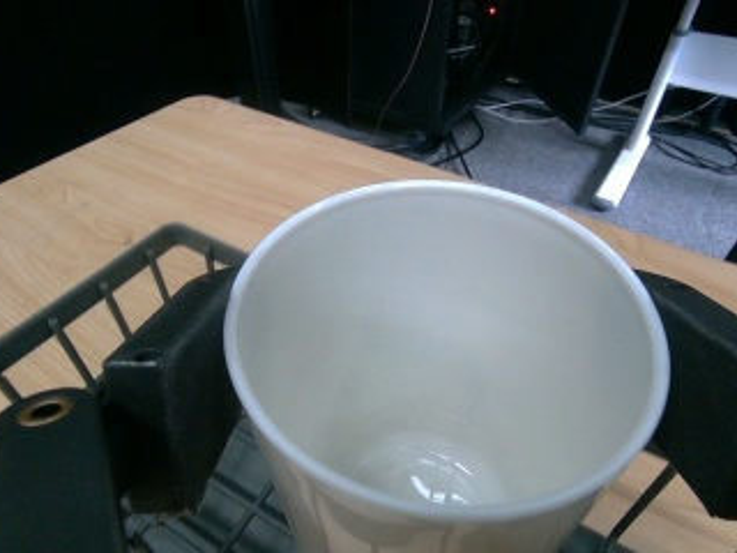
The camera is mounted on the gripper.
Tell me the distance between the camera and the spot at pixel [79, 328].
28.7 cm, roughly.
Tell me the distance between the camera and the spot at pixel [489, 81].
177.9 cm, roughly.
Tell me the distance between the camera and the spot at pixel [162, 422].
6.8 cm, roughly.
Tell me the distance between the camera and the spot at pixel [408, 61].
139.1 cm, roughly.
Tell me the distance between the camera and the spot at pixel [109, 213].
36.8 cm, roughly.
